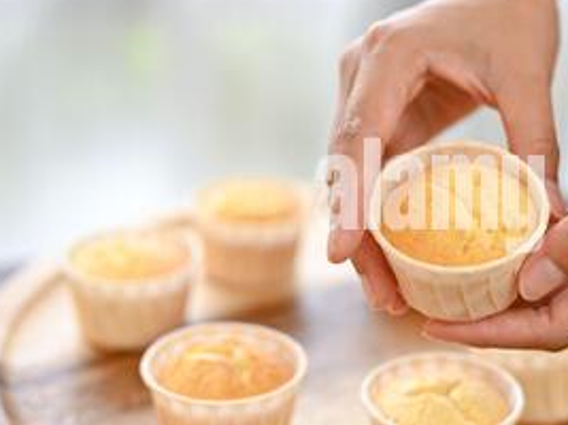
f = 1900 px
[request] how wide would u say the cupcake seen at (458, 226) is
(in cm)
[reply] 6.0 centimetres
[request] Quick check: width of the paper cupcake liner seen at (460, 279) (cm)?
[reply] 6.0 centimetres
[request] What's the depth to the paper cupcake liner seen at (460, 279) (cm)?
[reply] 63.1 centimetres
